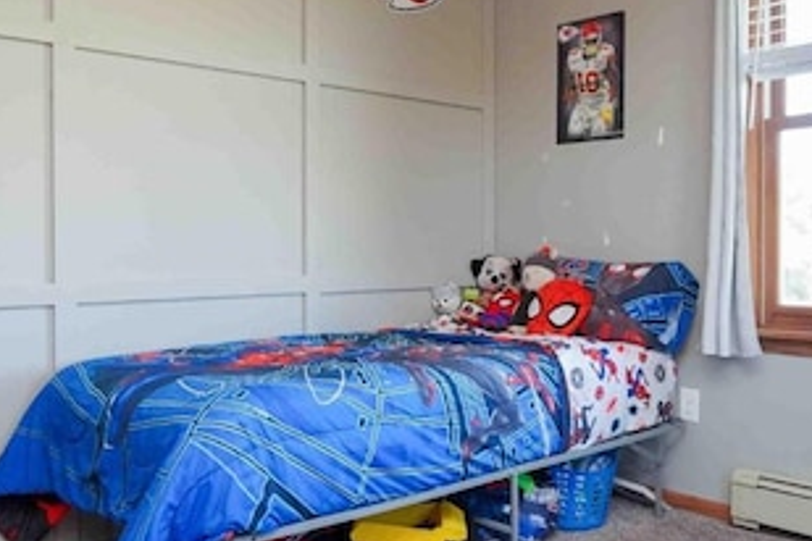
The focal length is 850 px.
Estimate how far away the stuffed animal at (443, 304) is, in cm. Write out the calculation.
Endpoints: (448, 282), (448, 332)
Physical span ≈ 21.6 cm
Span in pixels = 332 - 282 = 50 px
Depth = focal length · physical span / span in pixels = 850 · 21.6 / 50 = 367.2 cm
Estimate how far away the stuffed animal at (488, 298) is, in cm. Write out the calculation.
Endpoints: (492, 255), (492, 331)
Physical span ≈ 32.4 cm
Span in pixels = 331 - 255 = 76 px
Depth = focal length · physical span / span in pixels = 850 · 32.4 / 76 = 362.4 cm
